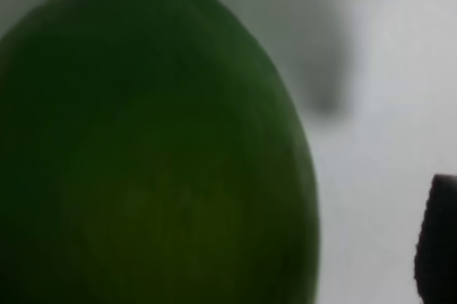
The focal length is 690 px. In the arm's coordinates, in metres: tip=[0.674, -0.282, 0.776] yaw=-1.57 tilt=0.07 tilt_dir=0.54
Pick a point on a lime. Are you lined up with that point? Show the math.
Lime: pixel (114, 168)
Going straight down, the gripper lands at: (153, 227)
Error right in the image ≈ -0.006 m
Error up in the image ≈ 0.020 m
Image right, in the arm's axes = (cos(yaw), sin(yaw)) = (cos(-1.57), sin(-1.57)) = (0.001, -1.000)
Image up, in the arm's axes = (-sin(yaw), cos(yaw)) = (1.000, 0.001)
Move = error right · image right + error up · image up = -0.006 · (0.001, -1.000) + 0.020 · (1.000, 0.001) = (0.020, 0.006) m
Goal = tip + move = (0.674, -0.282) + (0.020, 0.006) = (0.694, -0.276) m
Distance to move = √(0.020² + 0.006²) = 0.021 m
Lined up (within 0.02 m)? 0.021 ≥ 0.02, so no
